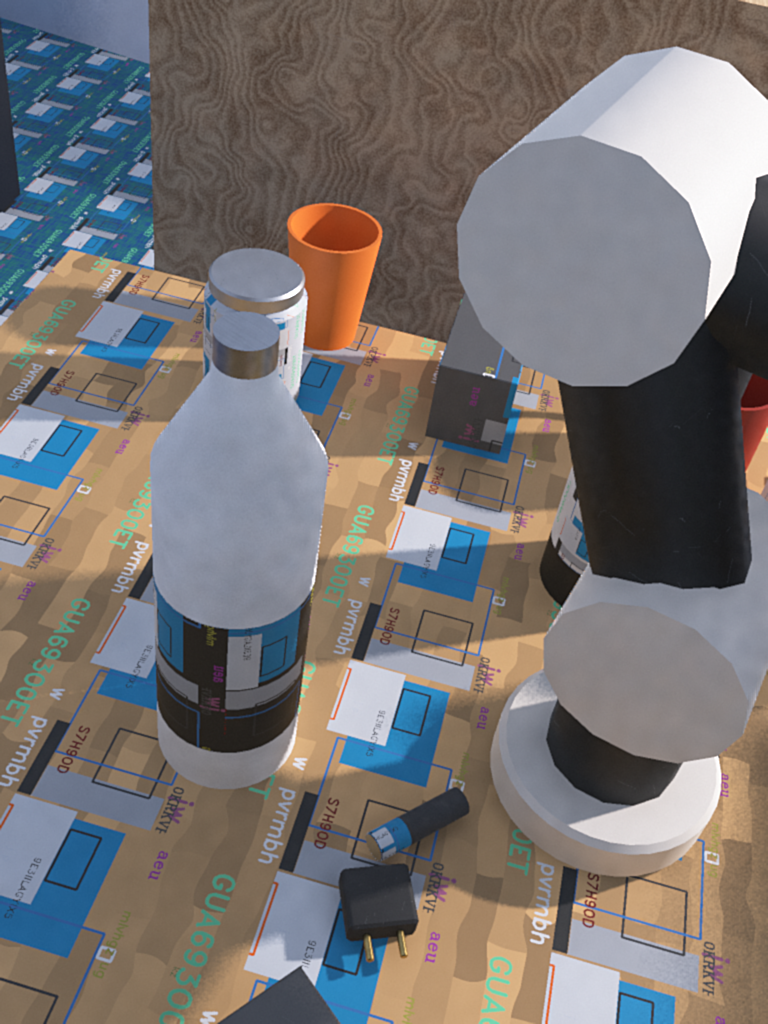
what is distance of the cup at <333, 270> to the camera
Roughly 940mm.

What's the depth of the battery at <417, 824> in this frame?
Roughly 655mm.

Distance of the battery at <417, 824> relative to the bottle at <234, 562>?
Roughly 223mm.

